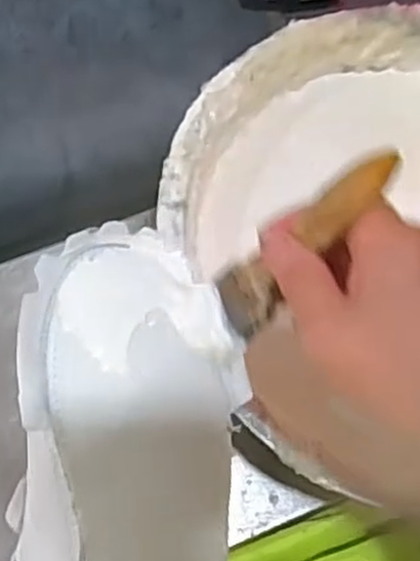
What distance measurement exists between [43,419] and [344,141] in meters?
0.312

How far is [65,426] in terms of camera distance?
0.338m

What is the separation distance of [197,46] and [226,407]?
1.266ft

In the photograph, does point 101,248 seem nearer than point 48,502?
No

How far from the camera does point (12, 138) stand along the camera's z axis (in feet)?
1.968

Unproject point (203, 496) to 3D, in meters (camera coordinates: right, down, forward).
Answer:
(-0.004, 0.103, 0.356)

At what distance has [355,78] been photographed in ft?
1.733

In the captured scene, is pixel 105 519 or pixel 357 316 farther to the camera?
pixel 105 519

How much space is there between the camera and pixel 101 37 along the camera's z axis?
641 mm

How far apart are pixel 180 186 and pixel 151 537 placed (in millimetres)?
212

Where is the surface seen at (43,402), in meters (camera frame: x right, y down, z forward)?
(-0.077, 0.056, 0.336)

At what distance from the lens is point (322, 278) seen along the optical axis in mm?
310

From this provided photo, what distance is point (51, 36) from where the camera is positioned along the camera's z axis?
2.084 feet

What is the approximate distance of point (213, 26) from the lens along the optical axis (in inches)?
25.92

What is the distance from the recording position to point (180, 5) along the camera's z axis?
665 mm

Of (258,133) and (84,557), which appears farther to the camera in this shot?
(258,133)

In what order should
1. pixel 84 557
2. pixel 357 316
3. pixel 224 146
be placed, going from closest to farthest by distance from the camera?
pixel 357 316, pixel 84 557, pixel 224 146

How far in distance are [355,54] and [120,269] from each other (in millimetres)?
260

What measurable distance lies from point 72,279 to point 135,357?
0.164ft

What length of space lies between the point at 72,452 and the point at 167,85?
1.249 ft

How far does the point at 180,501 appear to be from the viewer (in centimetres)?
35.1

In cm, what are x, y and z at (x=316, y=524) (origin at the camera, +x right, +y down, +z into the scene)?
(6.6, 15.3, 47.6)

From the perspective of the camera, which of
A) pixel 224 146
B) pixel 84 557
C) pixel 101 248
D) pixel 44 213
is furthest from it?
pixel 44 213
